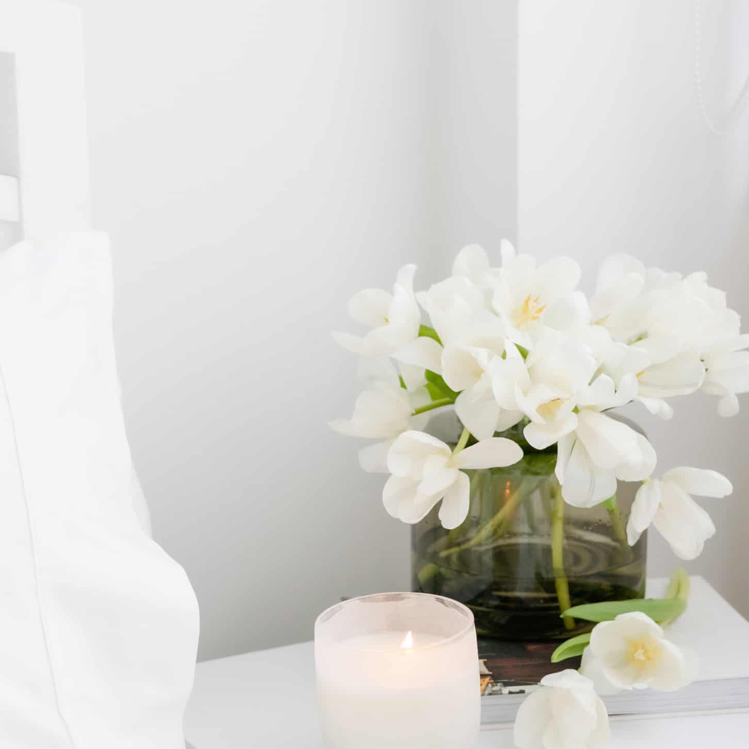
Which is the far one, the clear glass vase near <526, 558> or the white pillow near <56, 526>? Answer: the clear glass vase
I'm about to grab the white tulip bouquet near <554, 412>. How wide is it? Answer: approximately 25.6 cm
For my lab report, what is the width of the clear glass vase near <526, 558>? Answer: approximately 14.3 cm
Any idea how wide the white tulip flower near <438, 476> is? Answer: approximately 6.4 cm
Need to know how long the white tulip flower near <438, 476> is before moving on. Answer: approximately 9.5 cm
